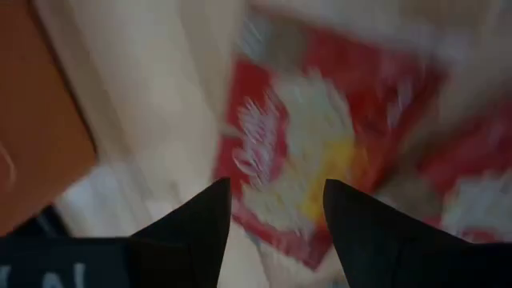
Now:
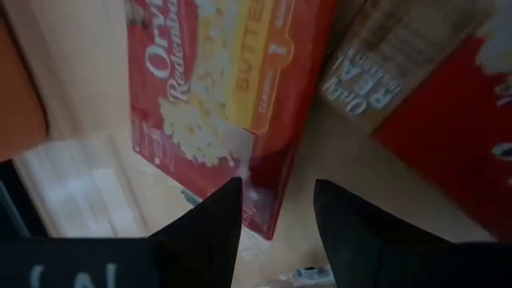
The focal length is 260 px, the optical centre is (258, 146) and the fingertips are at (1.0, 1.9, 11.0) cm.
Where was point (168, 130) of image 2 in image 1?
[247, 204]
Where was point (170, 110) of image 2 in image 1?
[252, 194]
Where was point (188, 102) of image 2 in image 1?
[268, 194]
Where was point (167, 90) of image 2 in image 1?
[250, 181]
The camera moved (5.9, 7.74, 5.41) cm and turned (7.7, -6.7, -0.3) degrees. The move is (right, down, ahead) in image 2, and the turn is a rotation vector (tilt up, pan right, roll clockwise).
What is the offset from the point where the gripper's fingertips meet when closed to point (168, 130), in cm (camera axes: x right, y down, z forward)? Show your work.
In image 1: (247, 204)
Lens distortion: small
Corrected for the turn = (247, 204) rotated by (-7.7, 6.7, 0.3) degrees = (277, 242)
Disparity in y = 242 − 130 = 112 px
Pixels from centre = 242 − 146 = 96 px
Depth = (focal length × move down − pixels from centre × move ahead) / disparity = (260 × 7.74 − 96 × 5.41) / 112 = (2012.4 − 519.36) / 112 = 1493.04 / 112 = 13.3 cm
Right of the camera = (x − centre x) × depth / focal length = (168 − 258) × 13.3 / 260 = -4.6 cm
Down from the camera = (y − centre y) × depth / focal length = (130 − 146) × 13.3 / 260 = -0.8 cm
From the fingertips = (right, down, depth) − fingertips = (-4.6, -0.8, 13.3) − (1.0, 1.9, 11.0) = (-5.6, -2.7, 2.3) cm
Between the fingers? no
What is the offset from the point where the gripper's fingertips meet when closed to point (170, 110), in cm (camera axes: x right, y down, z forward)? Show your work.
In image 1: (252, 194)
Lens distortion: small
Corrected for the turn = (252, 194) rotated by (-7.7, 6.7, 0.3) degrees = (282, 232)
Disparity in y = 232 − 110 = 122 px
Pixels from centre = 232 − 146 = 86 px
Depth = (focal length × move down − pixels from centre × move ahead) / disparity = (260 × 7.74 − 86 × 5.41) / 122 = (2012.4 − 465.26) / 122 = 1547.14 / 122 = 12.7 cm
Right of the camera = (x − centre x) × depth / focal length = (170 − 258) × 12.7 / 260 = -4.3 cm
Down from the camera = (y − centre y) × depth / focal length = (110 − 146) × 12.7 / 260 = -1.8 cm
From the fingertips = (right, down, depth) − fingertips = (-4.3, -1.8, 12.7) − (1.0, 1.9, 11.0) = (-5.3, -3.7, 1.7) cm
Between the fingers? no
